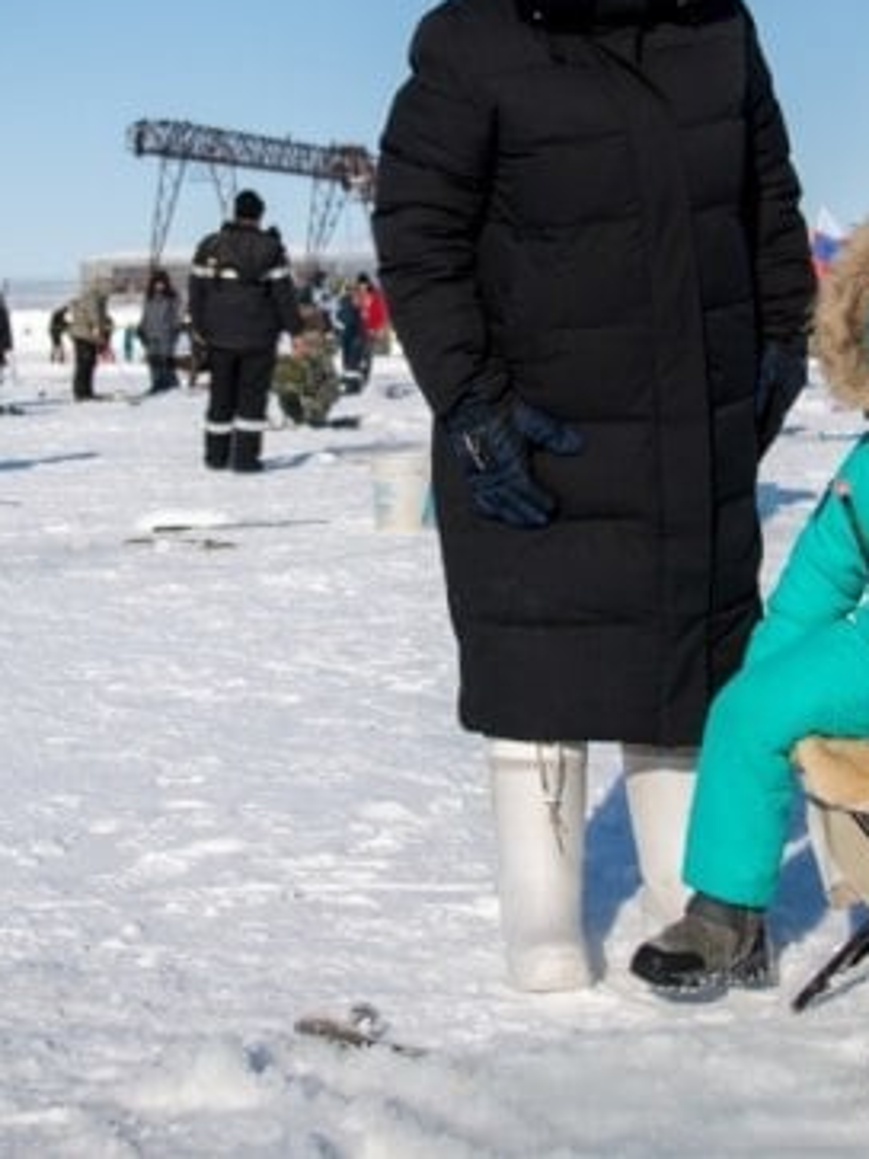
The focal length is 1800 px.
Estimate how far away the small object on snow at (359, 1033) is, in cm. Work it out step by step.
Endpoints: (293, 1030), (427, 1049)
Real size ≈ 21.2 cm
Size in pixels = sqrt((427 - 293)^2 + (1049 - 1030)^2) = 135 px
Depth = focal length * real size / size in pixels = 1800 * 21.2 / 135 = 282.7 cm
